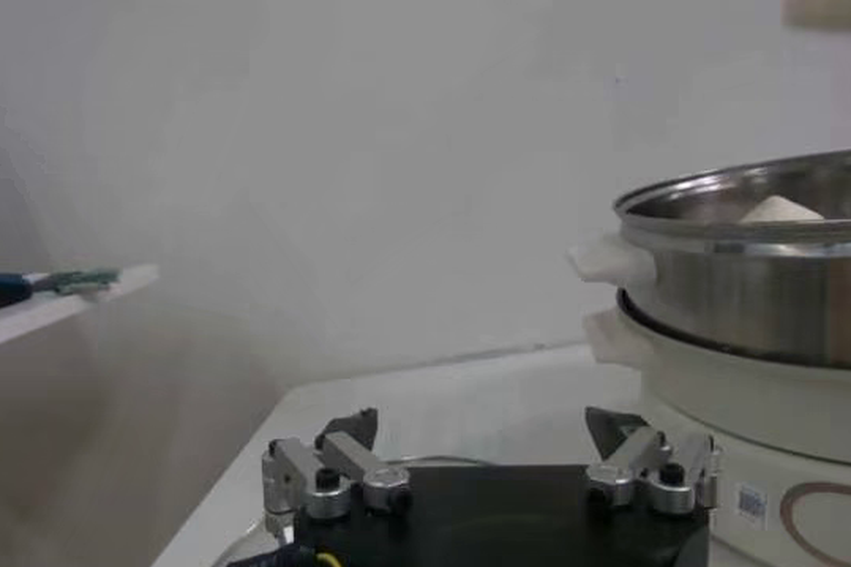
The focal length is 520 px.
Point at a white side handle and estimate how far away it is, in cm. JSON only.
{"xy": [611, 261], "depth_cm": 32.8}
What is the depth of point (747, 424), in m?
0.29
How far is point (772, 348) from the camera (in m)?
0.26
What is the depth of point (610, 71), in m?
0.61
